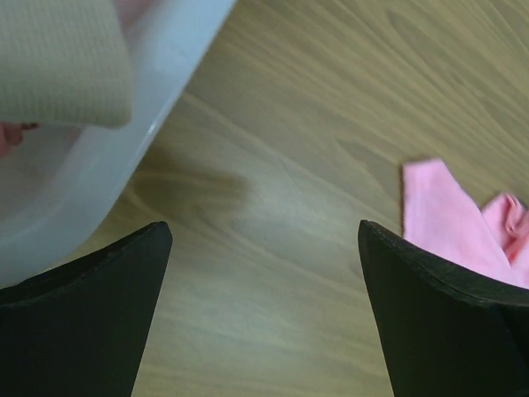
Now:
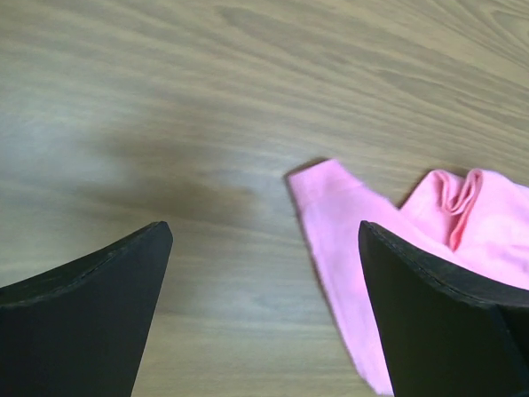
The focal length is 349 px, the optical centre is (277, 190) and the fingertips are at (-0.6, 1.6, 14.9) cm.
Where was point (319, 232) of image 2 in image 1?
[415, 220]
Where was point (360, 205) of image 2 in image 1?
[455, 205]
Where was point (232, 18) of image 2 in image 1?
[394, 20]
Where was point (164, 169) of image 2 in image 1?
[315, 128]
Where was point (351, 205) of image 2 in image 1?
[447, 203]
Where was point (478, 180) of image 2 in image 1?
out of view
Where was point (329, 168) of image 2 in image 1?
[437, 166]
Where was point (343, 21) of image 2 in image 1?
[467, 50]
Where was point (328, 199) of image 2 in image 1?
[431, 193]
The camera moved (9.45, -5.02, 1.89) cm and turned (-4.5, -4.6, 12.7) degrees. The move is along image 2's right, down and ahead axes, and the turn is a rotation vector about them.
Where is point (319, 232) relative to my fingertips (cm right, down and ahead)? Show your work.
Same point in image 1: (415, 220)
Lens distortion: small
With the camera's turn undone = (415, 220) rotated by (4.5, 4.6, -12.7) degrees = (449, 158)
Disparity in x = 449 - 319 = 130 px
Pixels from centre = 449 - 277 = 172 px
Depth = (focal length * move right - pixels from centre * move ahead) / disparity = (349 * 9.45 - 172 * 1.89) / 130 = (3298.05 - 325.08) / 130 = 2972.97 / 130 = 22.9 cm
Right of the camera = (x - centre x) * depth / focal length = (319 - 277) * 22.9 / 349 = 2.8 cm
Down from the camera = (y - centre y) * depth / focal length = (232 - 190) * 22.9 / 349 = 2.8 cm
From the fingertips = (right, down, depth) - fingertips = (2.8, 2.8, 22.9) - (-0.6, 1.6, 14.9) = (3.4, 1.2, 8.0) cm
Would closing now pinch that exact spot? no
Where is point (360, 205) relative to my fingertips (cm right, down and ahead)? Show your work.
Same point in image 1: (455, 205)
Lens distortion: small
With the camera's turn undone = (455, 205) rotated by (4.5, 4.6, -12.7) degrees = (488, 133)
Disparity in x = 488 - 360 = 128 px
Pixels from centre = 488 - 277 = 211 px
Depth = (focal length * move right - pixels from centre * move ahead) / disparity = (349 * 9.45 - 211 * 1.89) / 128 = (3298.05 - 398.79) / 128 = 2899.26 / 128 = 22.7 cm
Right of the camera = (x - centre x) * depth / focal length = (360 - 277) * 22.7 / 349 = 5.4 cm
Down from the camera = (y - centre y) * depth / focal length = (205 - 190) * 22.7 / 349 = 1.0 cm
From the fingertips = (right, down, depth) - fingertips = (5.4, 1.0, 22.7) - (-0.6, 1.6, 14.9) = (6.0, -0.6, 7.8) cm
Would closing now pinch that exact spot? no
